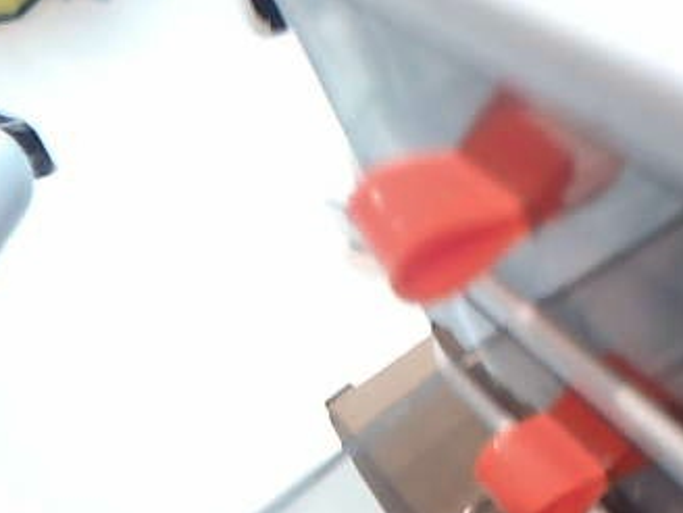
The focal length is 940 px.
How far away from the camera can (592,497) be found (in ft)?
0.437

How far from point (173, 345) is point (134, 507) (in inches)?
3.69

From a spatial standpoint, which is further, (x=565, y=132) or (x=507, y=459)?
(x=507, y=459)

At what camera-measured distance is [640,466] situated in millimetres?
134

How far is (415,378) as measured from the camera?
27.0 centimetres

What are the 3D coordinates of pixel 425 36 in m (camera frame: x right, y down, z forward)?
(0.009, -0.022, 0.098)

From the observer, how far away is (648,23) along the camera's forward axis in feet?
0.226

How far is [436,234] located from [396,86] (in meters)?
0.025

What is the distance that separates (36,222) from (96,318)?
12.9 centimetres

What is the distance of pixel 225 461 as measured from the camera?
1.325 feet

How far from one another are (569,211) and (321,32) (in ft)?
0.166

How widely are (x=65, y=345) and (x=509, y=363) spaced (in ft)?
1.265

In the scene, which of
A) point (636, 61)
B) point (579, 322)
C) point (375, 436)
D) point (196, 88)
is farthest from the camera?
point (196, 88)

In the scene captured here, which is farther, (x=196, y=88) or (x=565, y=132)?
(x=196, y=88)

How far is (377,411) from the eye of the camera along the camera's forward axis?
0.266 m

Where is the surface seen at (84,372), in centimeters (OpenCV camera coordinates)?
(-12.6, 5.8, 48.6)

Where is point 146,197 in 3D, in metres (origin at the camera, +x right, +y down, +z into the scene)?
(-0.116, -0.035, 0.590)

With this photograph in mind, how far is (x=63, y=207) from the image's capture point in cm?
61.8

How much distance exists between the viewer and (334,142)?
22.04 inches

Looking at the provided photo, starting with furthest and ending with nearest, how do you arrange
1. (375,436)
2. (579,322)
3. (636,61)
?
1. (375,436)
2. (579,322)
3. (636,61)

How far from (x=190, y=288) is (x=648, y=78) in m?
0.450

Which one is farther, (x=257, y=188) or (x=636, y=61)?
(x=257, y=188)

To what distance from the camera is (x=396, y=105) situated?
122 mm
